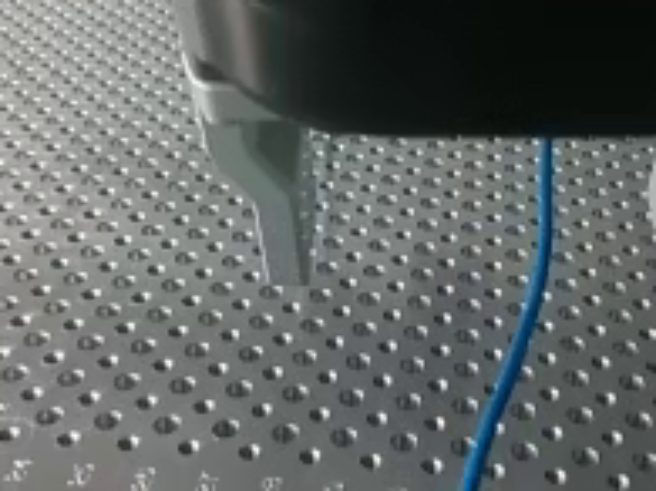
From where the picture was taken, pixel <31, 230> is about 456 mm away.
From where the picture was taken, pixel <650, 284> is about 415 mm away.
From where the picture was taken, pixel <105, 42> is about 643 mm away.
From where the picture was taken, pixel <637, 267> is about 426 mm away.
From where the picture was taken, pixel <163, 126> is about 545 mm away.
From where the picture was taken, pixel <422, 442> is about 340 mm away.
